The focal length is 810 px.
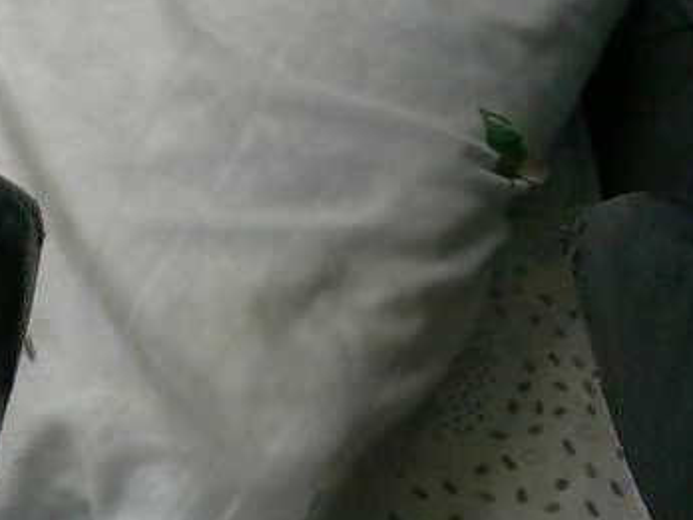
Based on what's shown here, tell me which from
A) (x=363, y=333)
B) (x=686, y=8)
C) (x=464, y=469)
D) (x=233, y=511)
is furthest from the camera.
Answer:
(x=686, y=8)

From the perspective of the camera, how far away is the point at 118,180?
1.050 ft

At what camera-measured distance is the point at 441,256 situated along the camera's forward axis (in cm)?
36.8

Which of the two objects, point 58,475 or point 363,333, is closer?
point 58,475

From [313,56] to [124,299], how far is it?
0.151 m

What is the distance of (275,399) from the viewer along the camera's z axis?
300 mm

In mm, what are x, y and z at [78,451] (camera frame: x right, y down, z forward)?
(-93, 66, 280)

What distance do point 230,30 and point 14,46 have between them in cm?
10.2

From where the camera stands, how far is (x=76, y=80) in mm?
344

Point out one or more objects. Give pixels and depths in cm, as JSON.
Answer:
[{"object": "pillow", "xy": [243, 114], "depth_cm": 34.7}]

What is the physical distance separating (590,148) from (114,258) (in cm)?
43.3

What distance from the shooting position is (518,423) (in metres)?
0.478

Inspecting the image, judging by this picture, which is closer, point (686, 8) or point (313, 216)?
point (313, 216)

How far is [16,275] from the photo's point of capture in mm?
88

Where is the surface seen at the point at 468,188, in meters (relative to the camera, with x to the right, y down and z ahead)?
(0.057, -0.034, 0.388)

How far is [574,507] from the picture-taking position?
1.499 feet

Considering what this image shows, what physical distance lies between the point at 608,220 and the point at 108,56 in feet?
0.992

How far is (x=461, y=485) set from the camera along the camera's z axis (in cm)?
44.8
